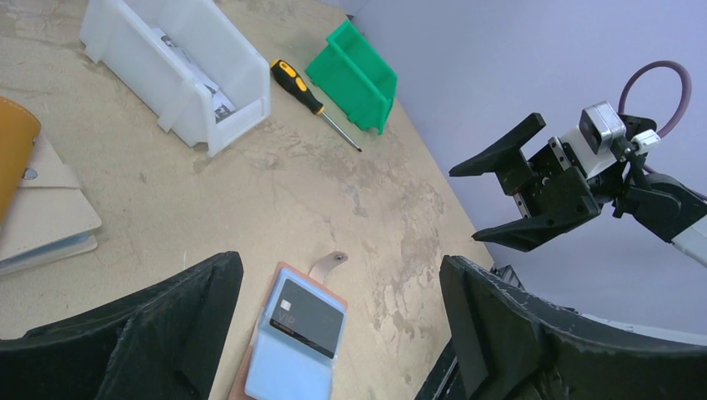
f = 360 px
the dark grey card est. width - 5.1 cm
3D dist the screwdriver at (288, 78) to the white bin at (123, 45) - 23.8 cm
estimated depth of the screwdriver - 54.0 cm
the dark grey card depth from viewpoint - 38.1 cm
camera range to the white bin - 33.6 cm
